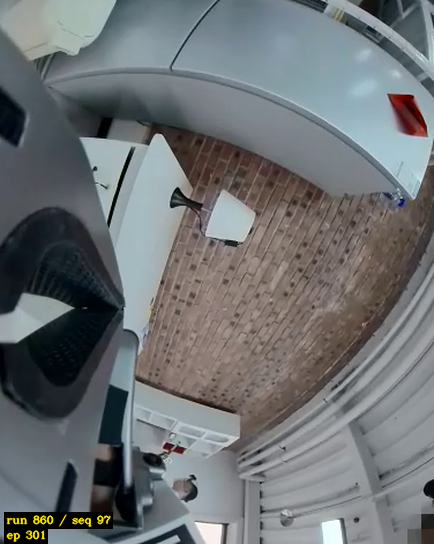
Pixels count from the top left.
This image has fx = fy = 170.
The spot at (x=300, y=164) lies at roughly 79cm from the camera.
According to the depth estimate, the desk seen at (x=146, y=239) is 69cm from the camera.
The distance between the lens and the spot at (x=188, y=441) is 149cm.
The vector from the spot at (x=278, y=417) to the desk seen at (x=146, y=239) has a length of 235cm.
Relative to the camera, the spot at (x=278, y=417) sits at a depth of 161cm.
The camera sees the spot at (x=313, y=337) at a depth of 127cm.
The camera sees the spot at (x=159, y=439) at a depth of 164cm.
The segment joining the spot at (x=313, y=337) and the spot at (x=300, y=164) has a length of 123cm.
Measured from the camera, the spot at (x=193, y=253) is 116cm away.
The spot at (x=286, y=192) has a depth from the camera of 102cm.
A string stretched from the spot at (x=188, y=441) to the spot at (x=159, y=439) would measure 52cm.
